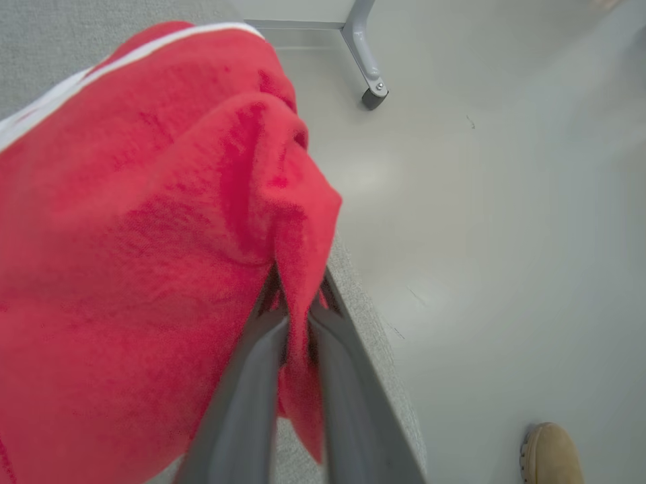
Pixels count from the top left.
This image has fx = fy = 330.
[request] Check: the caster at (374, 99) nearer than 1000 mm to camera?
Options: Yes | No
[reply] Yes
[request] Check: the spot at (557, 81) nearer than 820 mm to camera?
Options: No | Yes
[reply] No
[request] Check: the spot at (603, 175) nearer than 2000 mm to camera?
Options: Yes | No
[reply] Yes
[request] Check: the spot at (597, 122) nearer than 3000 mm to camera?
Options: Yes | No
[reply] Yes
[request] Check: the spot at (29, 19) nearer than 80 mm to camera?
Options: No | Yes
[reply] No
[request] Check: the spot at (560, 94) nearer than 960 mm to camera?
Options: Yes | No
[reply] No
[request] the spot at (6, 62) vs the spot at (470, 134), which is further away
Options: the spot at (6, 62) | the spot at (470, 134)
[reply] the spot at (470, 134)
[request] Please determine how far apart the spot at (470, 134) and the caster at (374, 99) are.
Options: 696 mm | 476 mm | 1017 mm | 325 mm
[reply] 325 mm
